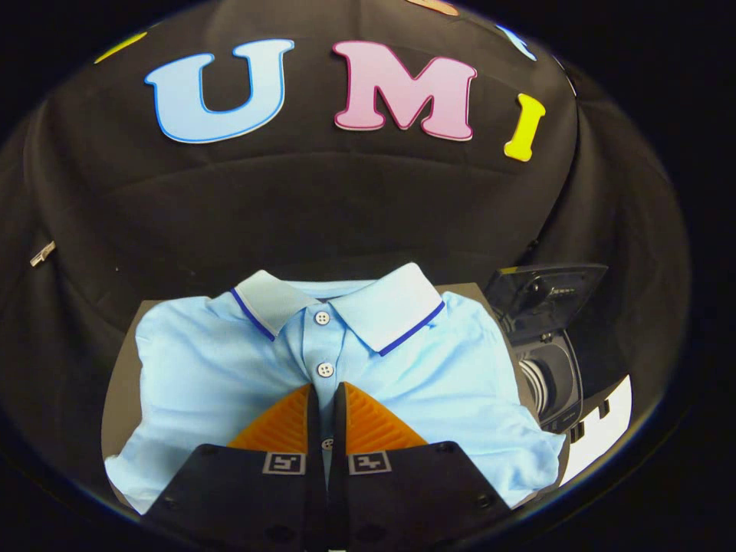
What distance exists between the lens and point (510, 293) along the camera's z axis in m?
0.410

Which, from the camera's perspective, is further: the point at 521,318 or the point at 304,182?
the point at 304,182

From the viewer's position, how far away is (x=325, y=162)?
577 millimetres

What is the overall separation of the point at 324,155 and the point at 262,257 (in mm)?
419

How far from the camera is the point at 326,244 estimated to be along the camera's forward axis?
774 mm

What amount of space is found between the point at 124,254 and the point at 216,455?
3.228ft

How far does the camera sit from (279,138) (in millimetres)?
498

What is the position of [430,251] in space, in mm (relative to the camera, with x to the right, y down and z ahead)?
(230, -102, 899)

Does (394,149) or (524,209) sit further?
(524,209)

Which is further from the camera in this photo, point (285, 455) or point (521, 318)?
point (521, 318)

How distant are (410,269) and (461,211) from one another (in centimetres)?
68.7

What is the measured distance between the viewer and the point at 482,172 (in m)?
0.681

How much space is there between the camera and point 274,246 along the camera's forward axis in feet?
2.433

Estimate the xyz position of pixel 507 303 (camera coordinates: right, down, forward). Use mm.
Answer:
(268, 56, 423)

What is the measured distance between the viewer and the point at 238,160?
0.511m

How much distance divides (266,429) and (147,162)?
2.514ft

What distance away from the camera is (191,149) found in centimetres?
44.0

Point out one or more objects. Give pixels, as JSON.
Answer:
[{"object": "small washing machine", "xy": [550, 368]}, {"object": "light blue polo shirt", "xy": [202, 368]}, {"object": "small metal clip", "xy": [42, 254]}]
